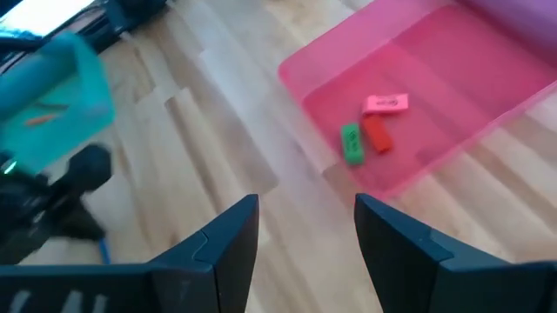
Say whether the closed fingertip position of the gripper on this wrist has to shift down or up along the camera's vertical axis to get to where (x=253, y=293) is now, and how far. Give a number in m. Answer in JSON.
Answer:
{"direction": "down", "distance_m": 0.126}

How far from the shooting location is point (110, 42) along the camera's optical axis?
55.0cm

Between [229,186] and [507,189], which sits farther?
[229,186]

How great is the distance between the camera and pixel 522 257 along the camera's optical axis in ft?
0.810

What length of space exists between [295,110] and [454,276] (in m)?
0.330

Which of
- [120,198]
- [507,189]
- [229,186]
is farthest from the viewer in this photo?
[120,198]

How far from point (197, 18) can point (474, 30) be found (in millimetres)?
435

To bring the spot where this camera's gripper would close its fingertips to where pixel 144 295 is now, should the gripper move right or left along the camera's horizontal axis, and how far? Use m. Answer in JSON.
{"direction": "left", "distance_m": 0.029}

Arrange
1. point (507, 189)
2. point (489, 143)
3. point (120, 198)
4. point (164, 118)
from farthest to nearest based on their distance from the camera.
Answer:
point (164, 118)
point (120, 198)
point (489, 143)
point (507, 189)

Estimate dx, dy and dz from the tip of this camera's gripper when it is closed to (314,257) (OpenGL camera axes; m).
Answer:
(0.021, -0.087, -0.187)

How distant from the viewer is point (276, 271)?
0.987ft

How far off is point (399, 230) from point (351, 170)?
25.0 cm

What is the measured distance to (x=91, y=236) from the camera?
0.367 meters

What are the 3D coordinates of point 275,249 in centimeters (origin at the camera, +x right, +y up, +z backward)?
(-1.0, -10.2, -31.0)

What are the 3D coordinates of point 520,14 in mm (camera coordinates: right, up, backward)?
(256, 156, -305)

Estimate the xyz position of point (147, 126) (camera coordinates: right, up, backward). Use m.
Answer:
(-0.213, 0.048, -0.438)

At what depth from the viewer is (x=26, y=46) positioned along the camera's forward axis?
48.5 centimetres

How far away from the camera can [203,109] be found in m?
0.420

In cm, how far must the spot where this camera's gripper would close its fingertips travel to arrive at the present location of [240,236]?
4.2

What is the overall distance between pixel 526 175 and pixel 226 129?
0.341m

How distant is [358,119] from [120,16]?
0.494 m

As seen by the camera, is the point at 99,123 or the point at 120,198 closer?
the point at 120,198

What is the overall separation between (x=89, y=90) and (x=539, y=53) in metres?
0.597

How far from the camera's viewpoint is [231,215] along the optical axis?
3.32 inches

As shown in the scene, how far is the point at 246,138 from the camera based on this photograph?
0.378 metres

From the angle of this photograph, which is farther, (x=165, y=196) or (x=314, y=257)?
(x=165, y=196)

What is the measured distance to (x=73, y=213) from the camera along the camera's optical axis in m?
0.326
